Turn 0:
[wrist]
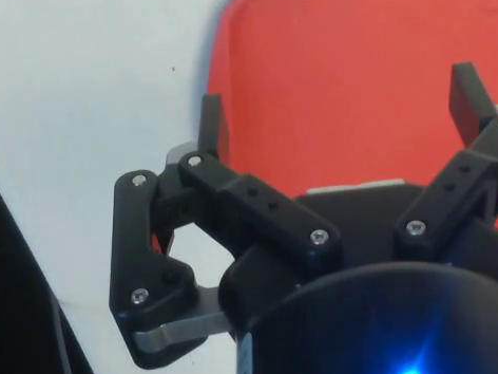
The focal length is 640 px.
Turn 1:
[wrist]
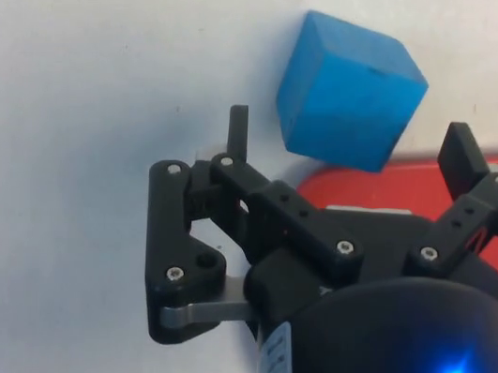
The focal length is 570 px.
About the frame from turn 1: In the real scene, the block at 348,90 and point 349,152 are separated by three centimetres, point to point.
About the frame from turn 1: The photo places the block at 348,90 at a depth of twenty-four centimetres.
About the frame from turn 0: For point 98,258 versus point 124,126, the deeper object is point 98,258.
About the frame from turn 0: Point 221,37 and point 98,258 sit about twenty-nine centimetres from each other.
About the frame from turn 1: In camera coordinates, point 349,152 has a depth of twenty-six centimetres.
